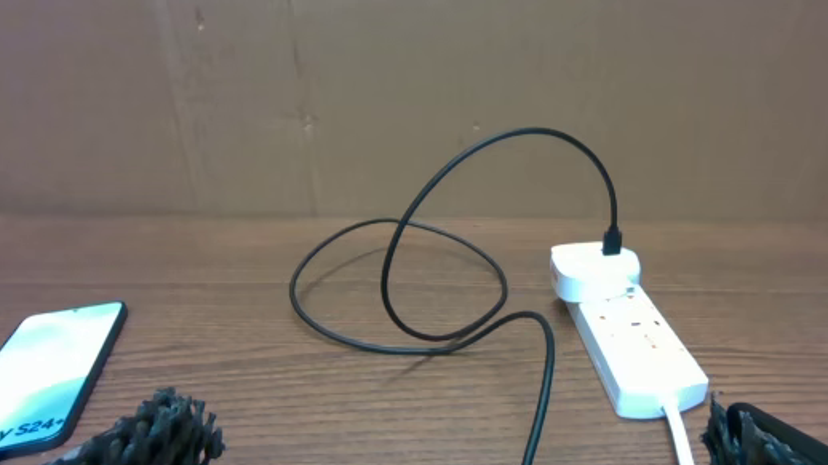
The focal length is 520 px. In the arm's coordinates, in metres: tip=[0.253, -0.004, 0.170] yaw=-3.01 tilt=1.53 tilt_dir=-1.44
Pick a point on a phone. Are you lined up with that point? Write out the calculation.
Phone: at (27, 397)
Spot straight below the gripper: below the image
Offset right in the image ≈ -0.292 m
Offset up in the image ≈ 0.186 m
Image right, in the arm's axes = (cos(yaw), sin(yaw)) = (cos(-3.01), sin(-3.01)) = (-0.991, -0.131)
Image up, in the arm's axes = (-sin(yaw), cos(yaw)) = (0.131, -0.991)
Move = offset right × image right + offset up × image up = -0.292 × (-0.991, -0.131) + 0.186 × (0.131, -0.991) = (0.314, -0.146) m
New position = tip + move = (0.253, -0.004) + (0.314, -0.146) = (0.567, -0.150) m
Distance to move = √(0.314² + (-0.146)²) = 0.346 m
Lined up (within 0.02 m)? 0.346 ≥ 0.02, so no
